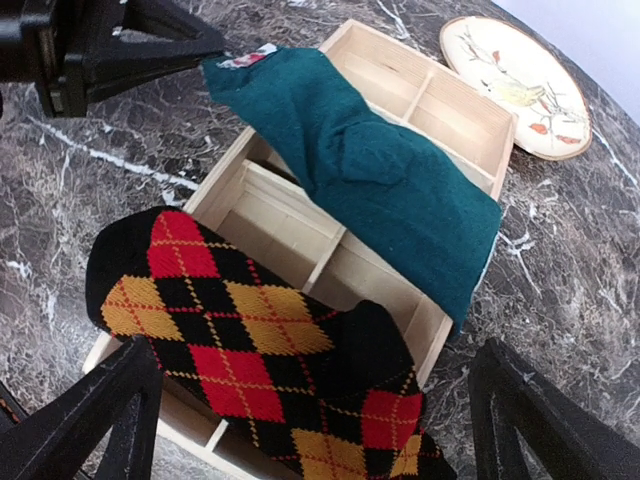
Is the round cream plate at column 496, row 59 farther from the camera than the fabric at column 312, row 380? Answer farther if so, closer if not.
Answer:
farther
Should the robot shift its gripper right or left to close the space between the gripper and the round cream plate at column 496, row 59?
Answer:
right
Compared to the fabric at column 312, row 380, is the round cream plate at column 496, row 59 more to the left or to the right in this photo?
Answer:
right
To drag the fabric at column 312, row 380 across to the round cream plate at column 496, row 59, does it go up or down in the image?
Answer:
up
